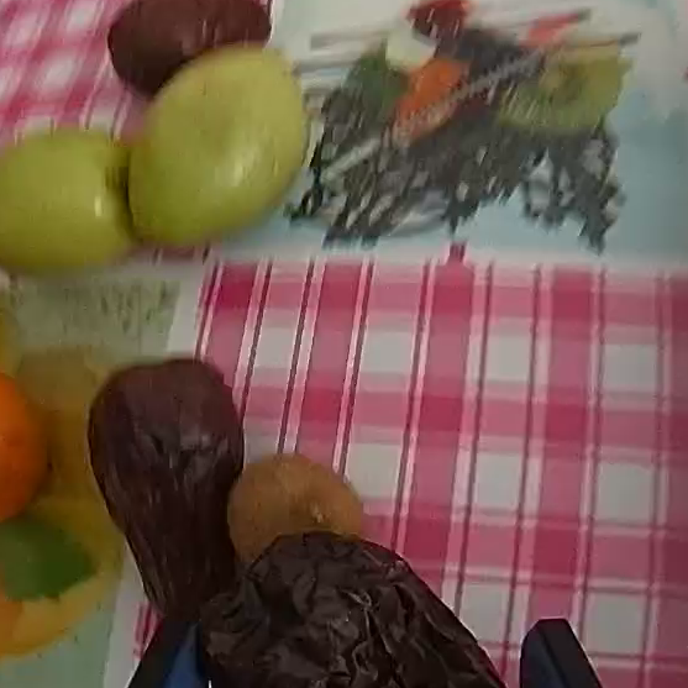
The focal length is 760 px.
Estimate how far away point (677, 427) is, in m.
0.148
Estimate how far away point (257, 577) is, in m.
0.111
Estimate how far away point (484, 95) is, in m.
0.179
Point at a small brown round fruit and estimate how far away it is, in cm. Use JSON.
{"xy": [288, 493], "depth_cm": 13.9}
